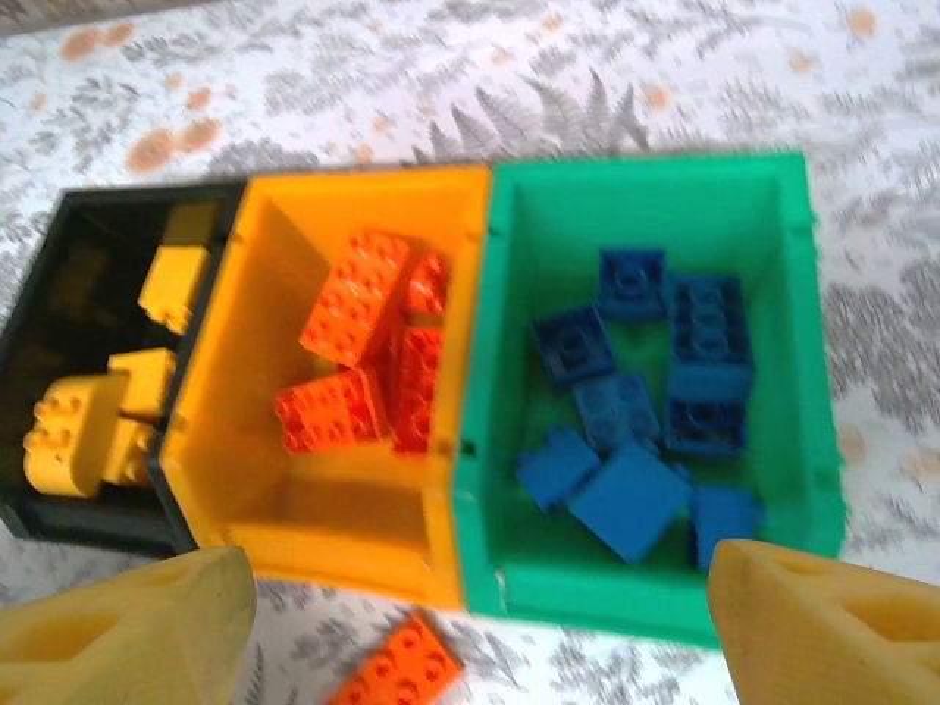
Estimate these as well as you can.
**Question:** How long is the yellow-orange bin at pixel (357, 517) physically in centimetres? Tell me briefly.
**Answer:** Roughly 18.1 centimeters at its longest.

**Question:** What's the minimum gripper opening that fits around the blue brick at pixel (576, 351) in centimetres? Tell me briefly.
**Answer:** Around 3.0 centimeters across.

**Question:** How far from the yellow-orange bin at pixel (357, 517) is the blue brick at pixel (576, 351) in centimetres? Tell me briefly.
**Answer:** Roughly 13.3 centimeters.

